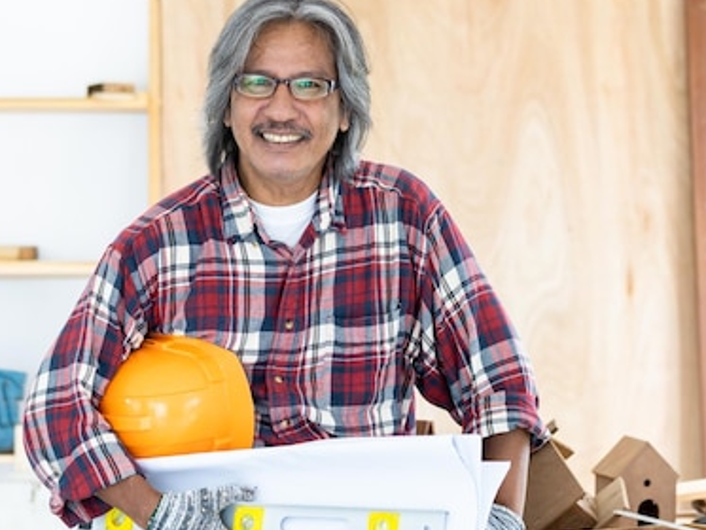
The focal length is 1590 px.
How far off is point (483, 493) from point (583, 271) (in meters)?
2.58

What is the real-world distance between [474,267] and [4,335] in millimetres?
2606

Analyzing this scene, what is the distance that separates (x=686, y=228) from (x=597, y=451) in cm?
75

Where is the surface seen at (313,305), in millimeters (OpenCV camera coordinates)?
(-68, 70, 2736)

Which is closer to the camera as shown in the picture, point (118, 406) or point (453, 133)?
point (118, 406)

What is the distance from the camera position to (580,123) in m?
4.91

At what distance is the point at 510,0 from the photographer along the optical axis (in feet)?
16.1

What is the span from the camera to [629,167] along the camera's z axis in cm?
492

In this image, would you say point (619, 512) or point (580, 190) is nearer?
point (619, 512)

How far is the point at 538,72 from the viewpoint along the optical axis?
4.91 metres

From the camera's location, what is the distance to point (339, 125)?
2.86m

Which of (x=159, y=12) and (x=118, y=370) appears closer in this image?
(x=118, y=370)

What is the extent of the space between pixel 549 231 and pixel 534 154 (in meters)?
0.25

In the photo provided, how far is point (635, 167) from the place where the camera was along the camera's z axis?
4916 millimetres

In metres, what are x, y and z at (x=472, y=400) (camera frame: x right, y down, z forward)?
(0.21, 0.23, 2.74)

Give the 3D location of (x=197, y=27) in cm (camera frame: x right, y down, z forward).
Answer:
(-48, -73, 491)

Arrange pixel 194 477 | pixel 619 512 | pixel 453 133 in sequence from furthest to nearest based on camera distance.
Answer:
pixel 453 133 > pixel 619 512 > pixel 194 477

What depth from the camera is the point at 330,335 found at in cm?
272

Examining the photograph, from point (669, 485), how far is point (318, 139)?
3.56 ft

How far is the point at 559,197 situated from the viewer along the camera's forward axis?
16.1ft

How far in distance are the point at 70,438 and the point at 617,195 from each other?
8.97 ft

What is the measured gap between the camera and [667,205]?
491 centimetres

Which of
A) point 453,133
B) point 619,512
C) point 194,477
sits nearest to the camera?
point 194,477
